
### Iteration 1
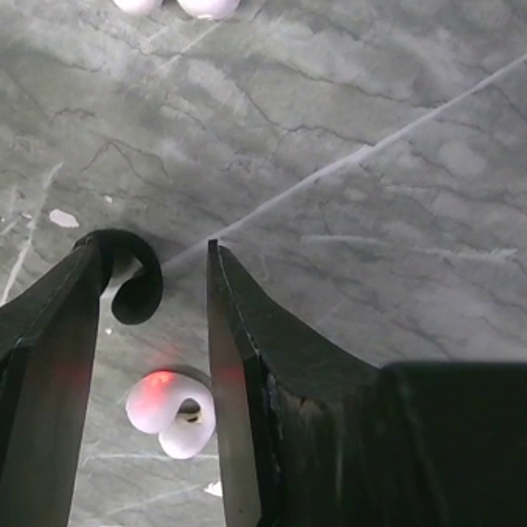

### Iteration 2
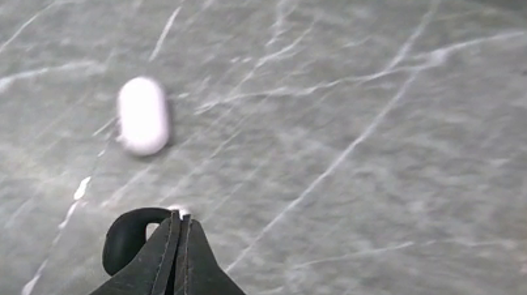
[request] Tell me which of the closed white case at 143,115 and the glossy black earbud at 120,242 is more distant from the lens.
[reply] the closed white case
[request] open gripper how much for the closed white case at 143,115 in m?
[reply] 0.043 metres
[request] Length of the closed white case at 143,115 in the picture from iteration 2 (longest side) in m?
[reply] 0.066 metres
